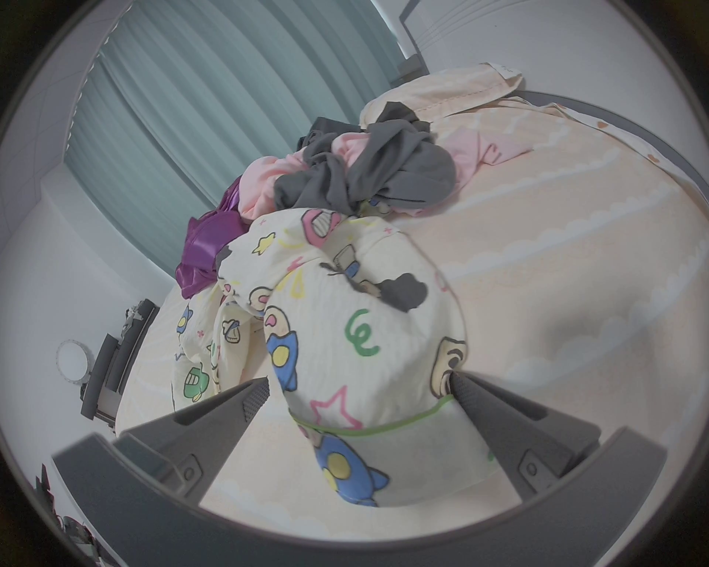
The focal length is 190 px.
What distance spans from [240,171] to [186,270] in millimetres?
1417

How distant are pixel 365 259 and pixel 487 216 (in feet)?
0.35

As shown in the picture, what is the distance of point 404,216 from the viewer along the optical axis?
182 mm

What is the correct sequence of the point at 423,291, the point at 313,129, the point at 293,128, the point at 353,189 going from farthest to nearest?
the point at 293,128
the point at 313,129
the point at 353,189
the point at 423,291

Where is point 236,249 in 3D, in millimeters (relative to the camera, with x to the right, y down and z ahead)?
(-100, -29, 146)

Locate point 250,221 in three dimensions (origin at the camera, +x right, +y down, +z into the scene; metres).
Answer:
(-0.101, -0.062, 0.170)

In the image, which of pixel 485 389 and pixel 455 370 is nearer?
pixel 485 389

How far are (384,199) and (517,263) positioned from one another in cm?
11.7

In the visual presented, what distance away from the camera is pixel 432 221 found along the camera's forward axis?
16.0cm

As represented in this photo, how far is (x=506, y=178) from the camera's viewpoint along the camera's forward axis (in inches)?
5.76

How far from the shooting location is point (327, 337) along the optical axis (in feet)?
0.30

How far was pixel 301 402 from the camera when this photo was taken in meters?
0.08

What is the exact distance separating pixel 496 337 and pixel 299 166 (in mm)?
222

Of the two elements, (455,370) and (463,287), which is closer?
(455,370)

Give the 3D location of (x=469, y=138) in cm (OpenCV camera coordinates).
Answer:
(14.4, -17.9, 17.9)

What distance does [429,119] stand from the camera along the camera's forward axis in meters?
0.34

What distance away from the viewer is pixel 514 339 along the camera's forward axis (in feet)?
0.26

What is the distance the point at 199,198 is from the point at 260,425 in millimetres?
1893

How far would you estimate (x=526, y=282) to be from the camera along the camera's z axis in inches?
3.56

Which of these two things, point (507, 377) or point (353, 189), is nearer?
point (507, 377)

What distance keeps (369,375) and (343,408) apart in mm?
18

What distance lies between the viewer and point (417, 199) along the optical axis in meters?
0.15

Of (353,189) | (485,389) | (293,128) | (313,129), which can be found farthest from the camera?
(293,128)
